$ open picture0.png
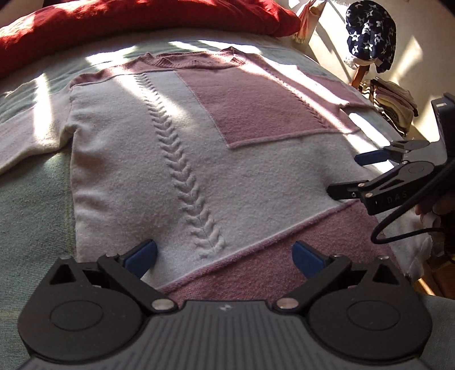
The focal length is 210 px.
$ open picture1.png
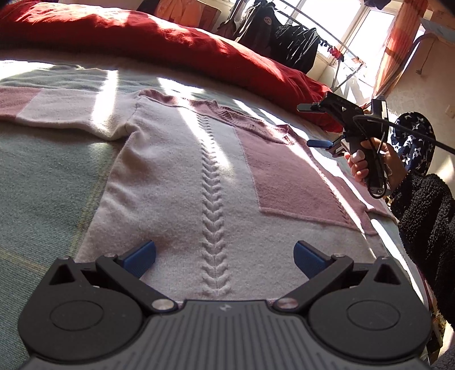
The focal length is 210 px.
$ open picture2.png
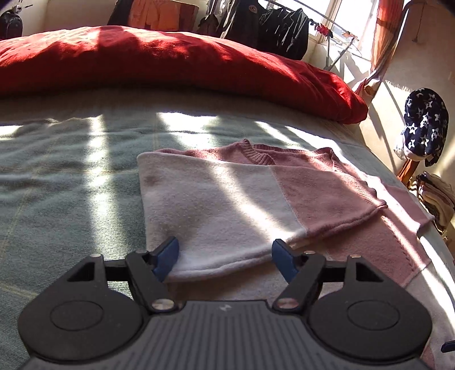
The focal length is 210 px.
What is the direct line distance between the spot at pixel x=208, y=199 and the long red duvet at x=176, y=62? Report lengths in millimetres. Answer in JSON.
{"value_mm": 387}
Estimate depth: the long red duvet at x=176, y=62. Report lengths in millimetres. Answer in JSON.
{"value_mm": 415}
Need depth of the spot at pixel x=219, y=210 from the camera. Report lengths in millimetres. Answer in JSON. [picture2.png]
{"value_mm": 195}
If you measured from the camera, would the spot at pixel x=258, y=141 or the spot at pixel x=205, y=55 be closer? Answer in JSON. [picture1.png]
{"value": "spot at pixel x=258, y=141"}
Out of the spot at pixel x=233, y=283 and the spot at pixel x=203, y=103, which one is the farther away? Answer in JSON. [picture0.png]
{"value": "spot at pixel x=203, y=103"}
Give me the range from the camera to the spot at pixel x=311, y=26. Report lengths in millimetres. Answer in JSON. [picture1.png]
{"value_mm": 1710}
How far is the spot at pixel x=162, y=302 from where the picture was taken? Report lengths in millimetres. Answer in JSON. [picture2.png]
{"value_mm": 62}
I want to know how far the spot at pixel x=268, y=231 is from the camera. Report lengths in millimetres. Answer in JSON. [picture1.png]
{"value_mm": 204}
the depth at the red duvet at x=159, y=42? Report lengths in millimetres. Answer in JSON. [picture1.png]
{"value_mm": 482}
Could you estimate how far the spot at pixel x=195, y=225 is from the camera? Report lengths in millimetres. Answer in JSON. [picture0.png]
{"value_mm": 155}
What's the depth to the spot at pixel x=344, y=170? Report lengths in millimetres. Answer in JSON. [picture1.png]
{"value_mm": 547}
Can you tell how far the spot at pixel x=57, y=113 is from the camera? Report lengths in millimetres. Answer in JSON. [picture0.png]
{"value_mm": 189}
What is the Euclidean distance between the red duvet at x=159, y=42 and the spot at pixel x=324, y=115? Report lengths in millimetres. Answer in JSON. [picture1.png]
{"value_mm": 689}
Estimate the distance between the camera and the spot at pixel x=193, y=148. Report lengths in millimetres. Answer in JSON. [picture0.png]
{"value_mm": 197}
